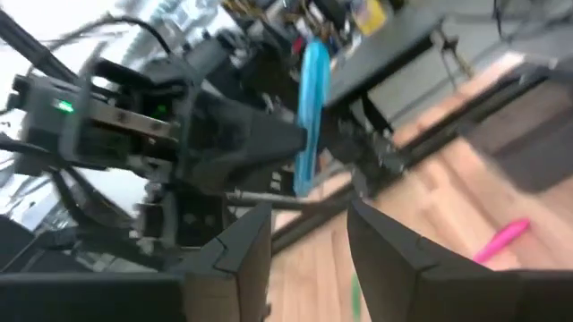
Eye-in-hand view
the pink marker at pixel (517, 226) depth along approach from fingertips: 23 centimetres
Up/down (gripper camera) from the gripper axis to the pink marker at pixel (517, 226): down
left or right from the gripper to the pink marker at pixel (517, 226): right
